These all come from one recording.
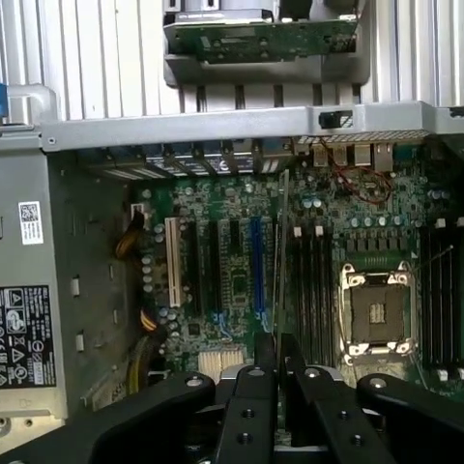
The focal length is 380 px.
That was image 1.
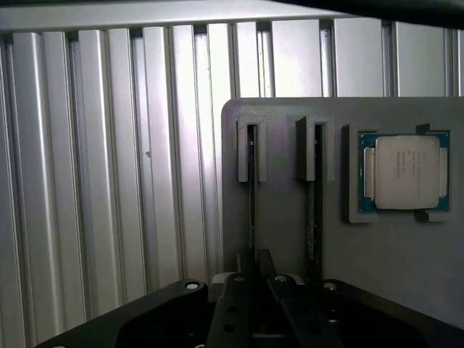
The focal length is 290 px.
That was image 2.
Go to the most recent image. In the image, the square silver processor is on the right.
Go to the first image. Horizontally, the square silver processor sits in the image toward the right.
